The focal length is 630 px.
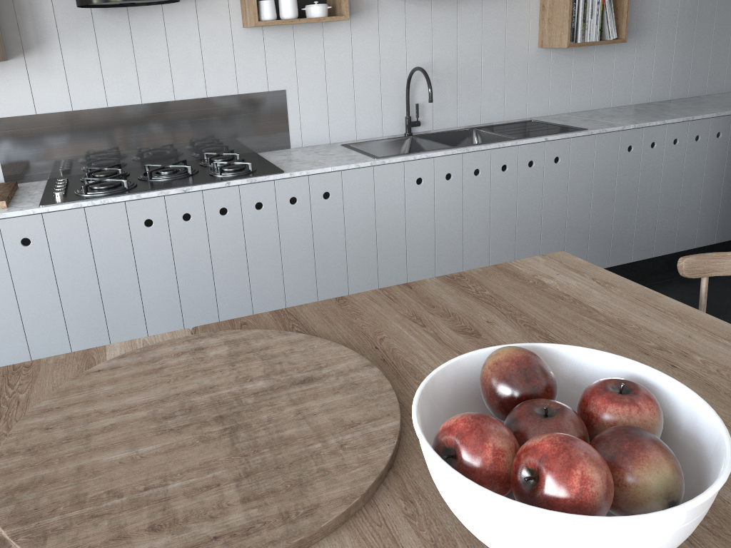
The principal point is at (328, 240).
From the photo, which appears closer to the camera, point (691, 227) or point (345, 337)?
point (345, 337)

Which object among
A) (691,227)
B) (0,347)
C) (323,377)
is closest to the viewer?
(323,377)

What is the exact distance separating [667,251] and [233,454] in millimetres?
3407

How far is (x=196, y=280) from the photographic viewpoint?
2.69 m

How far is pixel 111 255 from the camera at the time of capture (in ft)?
8.32

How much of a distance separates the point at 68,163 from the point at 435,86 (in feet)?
6.28

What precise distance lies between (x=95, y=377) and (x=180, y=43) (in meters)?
2.19

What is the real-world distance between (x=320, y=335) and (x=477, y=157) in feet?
6.48

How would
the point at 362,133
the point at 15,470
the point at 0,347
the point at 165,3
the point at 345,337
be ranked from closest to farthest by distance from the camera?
the point at 15,470, the point at 345,337, the point at 0,347, the point at 165,3, the point at 362,133

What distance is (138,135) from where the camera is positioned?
117 inches

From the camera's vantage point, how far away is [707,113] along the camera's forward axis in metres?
3.44

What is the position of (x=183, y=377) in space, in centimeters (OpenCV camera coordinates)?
(-25, 24, 108)

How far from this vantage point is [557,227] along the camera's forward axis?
327cm

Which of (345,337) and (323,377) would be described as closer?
(323,377)

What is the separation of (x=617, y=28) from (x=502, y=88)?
27.6 inches

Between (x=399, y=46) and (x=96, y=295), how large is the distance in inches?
76.8

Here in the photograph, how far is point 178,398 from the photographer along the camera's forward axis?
3.35ft

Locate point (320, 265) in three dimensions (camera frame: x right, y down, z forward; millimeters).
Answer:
(-40, 116, 2864)

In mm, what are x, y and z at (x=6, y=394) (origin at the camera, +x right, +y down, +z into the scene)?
(-565, 271, 1105)

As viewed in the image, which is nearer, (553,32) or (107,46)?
(107,46)

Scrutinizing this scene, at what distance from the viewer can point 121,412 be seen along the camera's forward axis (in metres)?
0.99

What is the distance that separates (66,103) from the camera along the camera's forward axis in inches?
112

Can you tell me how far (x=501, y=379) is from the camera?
2.45 ft
